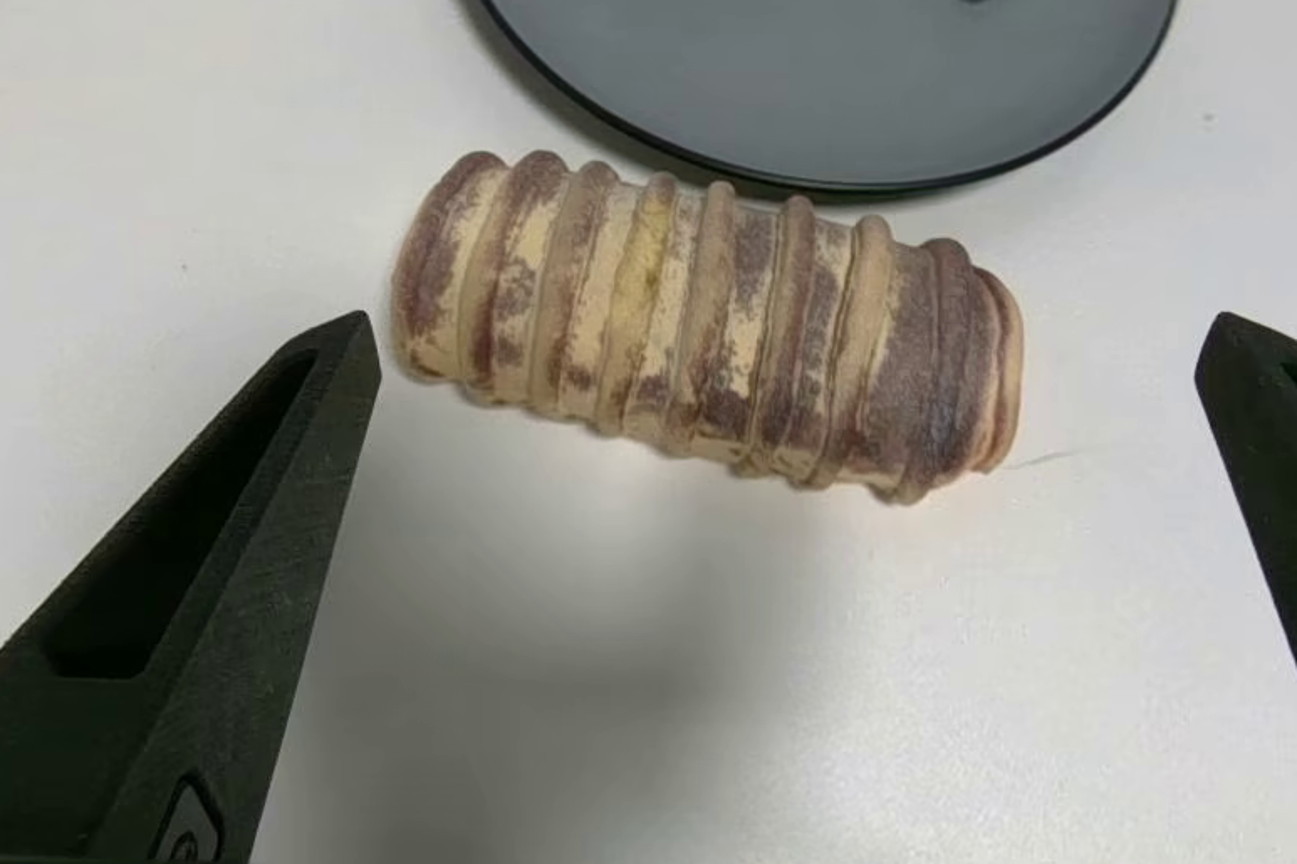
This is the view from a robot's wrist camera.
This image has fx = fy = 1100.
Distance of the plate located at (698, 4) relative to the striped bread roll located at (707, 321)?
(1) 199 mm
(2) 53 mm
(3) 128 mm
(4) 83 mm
3
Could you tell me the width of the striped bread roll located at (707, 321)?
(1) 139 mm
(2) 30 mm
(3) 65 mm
3
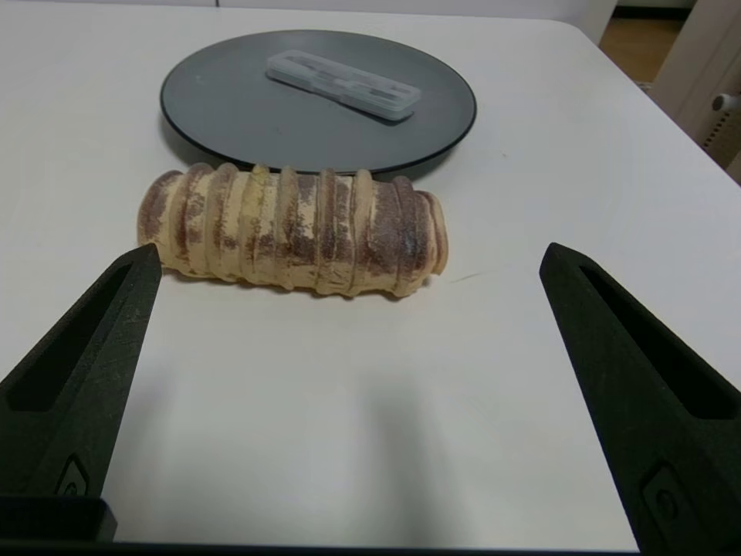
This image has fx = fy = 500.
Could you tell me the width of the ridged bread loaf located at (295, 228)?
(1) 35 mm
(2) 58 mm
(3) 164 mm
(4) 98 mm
2
